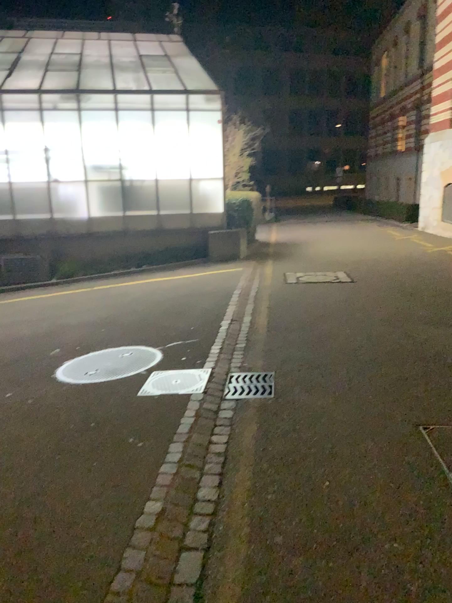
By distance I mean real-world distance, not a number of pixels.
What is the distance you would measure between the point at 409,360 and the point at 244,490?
237cm

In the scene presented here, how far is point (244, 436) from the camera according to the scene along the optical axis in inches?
124

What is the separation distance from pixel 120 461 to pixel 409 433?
1729 millimetres

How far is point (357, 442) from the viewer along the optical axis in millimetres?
2975

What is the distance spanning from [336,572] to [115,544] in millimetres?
935

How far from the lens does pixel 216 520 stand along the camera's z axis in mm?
2342

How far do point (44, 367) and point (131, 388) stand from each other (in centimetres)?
123

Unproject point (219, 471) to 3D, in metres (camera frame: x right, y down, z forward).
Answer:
(-0.03, 0.97, 2.76)

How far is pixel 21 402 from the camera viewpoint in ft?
12.8

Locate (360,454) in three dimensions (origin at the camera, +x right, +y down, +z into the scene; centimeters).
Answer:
(77, 90, 285)

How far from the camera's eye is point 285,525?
89.7 inches

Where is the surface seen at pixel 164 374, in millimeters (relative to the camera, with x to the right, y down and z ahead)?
(-509, 672, 4242)

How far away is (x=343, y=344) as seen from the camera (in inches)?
189

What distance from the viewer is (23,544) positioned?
221 centimetres

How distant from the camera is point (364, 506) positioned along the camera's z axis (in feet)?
7.83

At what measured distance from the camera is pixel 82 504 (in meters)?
2.47

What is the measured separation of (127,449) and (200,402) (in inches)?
31.0
